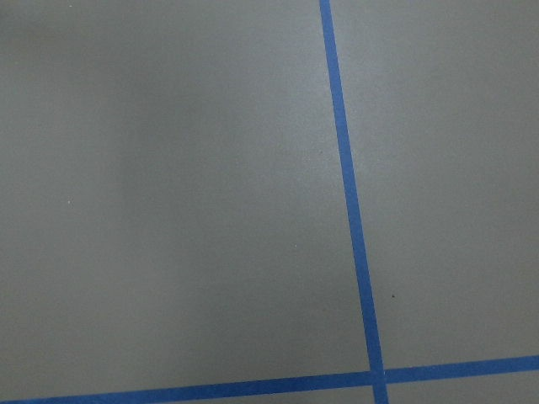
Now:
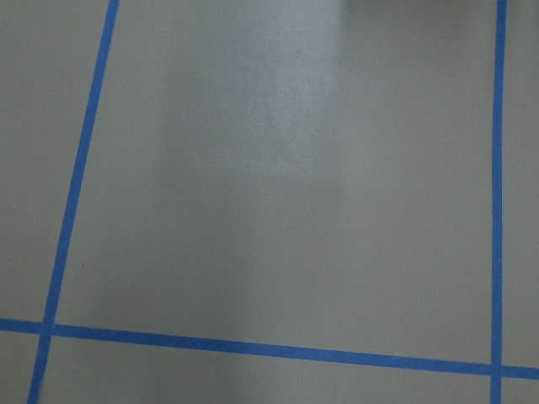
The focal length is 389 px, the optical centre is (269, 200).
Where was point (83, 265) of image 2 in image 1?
[393, 295]
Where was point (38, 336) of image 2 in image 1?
[370, 387]
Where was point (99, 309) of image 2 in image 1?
[429, 342]
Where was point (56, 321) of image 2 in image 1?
[384, 366]
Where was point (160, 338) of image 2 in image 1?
[512, 362]
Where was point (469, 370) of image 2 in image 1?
out of view
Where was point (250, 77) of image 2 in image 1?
[496, 58]
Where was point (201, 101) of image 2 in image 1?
[455, 94]
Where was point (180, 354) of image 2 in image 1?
out of view
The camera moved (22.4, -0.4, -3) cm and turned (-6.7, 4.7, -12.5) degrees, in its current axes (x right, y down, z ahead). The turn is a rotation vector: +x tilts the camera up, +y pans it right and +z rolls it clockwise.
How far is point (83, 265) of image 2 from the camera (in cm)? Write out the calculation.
In image 1: (393, 295)
Lens distortion: small
Without the rotation = (393, 295) rotated by (6.7, -4.7, 12.5) degrees = (339, 267)
Disparity in x = 339 - 83 = 256 px
Pixels from centre = 339 - 269 = 70 px
Depth = (focal length × move right - pixels from centre × move ahead) / disparity = (389 × 22.4 - 70 × (-3)) / 256 = (8713.6 - (-210)) / 256 = 8923.6 / 256 = 34.9 cm
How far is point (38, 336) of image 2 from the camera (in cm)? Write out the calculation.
In image 1: (370, 387)
Lens distortion: small
Without the rotation = (370, 387) rotated by (6.7, -4.7, 12.5) degrees = (298, 345)
Disparity in x = 298 - 38 = 260 px
Pixels from centre = 298 - 269 = 29 px
Depth = (focal length × move right - pixels from centre × move ahead) / disparity = (389 × 22.4 - 29 × (-3)) / 260 = (8713.6 - (-87)) / 260 = 8800.6 / 260 = 33.8 cm
